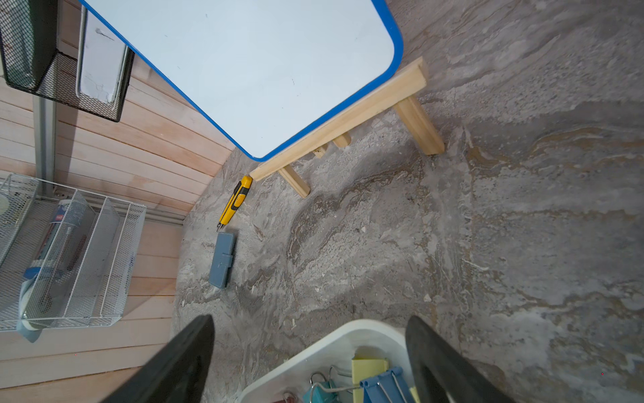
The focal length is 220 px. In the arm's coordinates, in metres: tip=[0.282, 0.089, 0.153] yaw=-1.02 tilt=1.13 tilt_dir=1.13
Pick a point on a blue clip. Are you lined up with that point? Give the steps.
Blue clip: pixel (385, 387)
Spot straight below the gripper: (443, 315)
Error right in the picture ≈ -0.038 m
Error up in the picture ≈ -0.046 m
Picture right, in the arm's axes = (cos(yaw), sin(yaw)) = (cos(-1.02), sin(-1.02)) = (0.523, -0.852)
Picture up, in the arm's axes = (-sin(yaw), cos(yaw)) = (0.852, 0.523)
Move = error right × picture right + error up × picture up = -0.038 × (0.523, -0.852) + (-0.046) × (0.852, 0.523) = (-0.059, 0.008) m
Target = tip + move = (0.282, 0.089) + (-0.059, 0.008) = (0.223, 0.097) m
Length of the move = √((-0.059)² + 0.008²) = 0.060 m
Lined up (within 0.02 m)? 0.060 ≥ 0.02, so no
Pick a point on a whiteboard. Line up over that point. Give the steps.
Whiteboard: pixel (269, 64)
Spot straight below the gripper: (443, 315)
Error right in the picture ≈ -0.050 m
Error up in the picture ≈ 0.188 m
Picture right, in the arm's axes = (cos(yaw), sin(yaw)) = (cos(-1.02), sin(-1.02)) = (0.523, -0.852)
Picture up, in the arm's axes = (-sin(yaw), cos(yaw)) = (0.852, 0.523)
Move = error right × picture right + error up × picture up = -0.050 × (0.523, -0.852) + 0.188 × (0.852, 0.523) = (0.134, 0.141) m
Target = tip + move = (0.282, 0.089) + (0.134, 0.141) = (0.416, 0.230) m
Length of the move = √(0.134² + 0.141²) = 0.195 m
Lined up before the move (within 0.02 m)? 0.195 ≥ 0.02, so no
